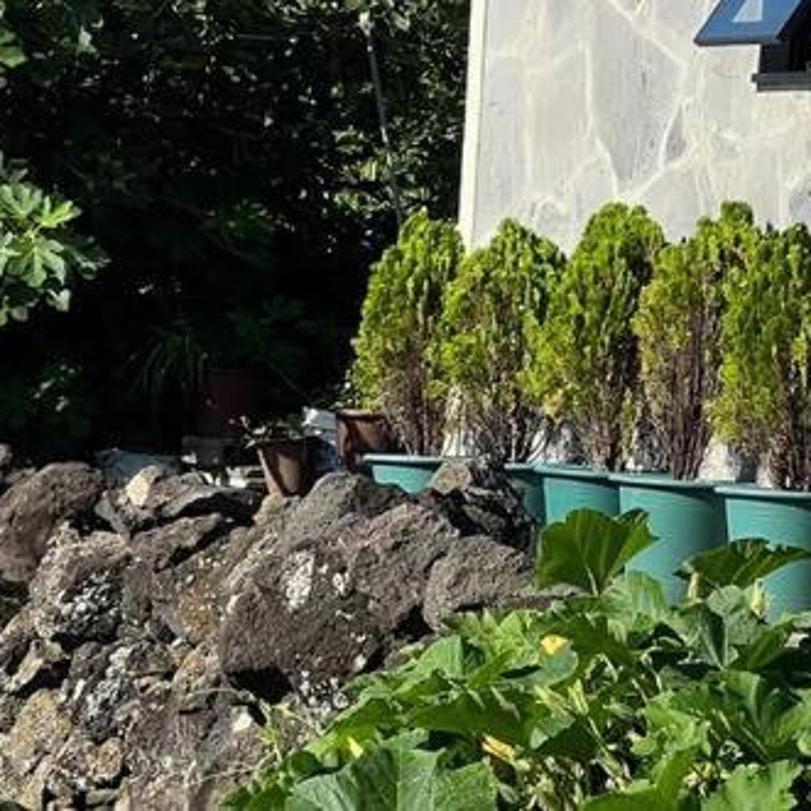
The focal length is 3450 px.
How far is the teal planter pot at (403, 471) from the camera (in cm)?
1350.8
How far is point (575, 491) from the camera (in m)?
13.039
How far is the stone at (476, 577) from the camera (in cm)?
875.8
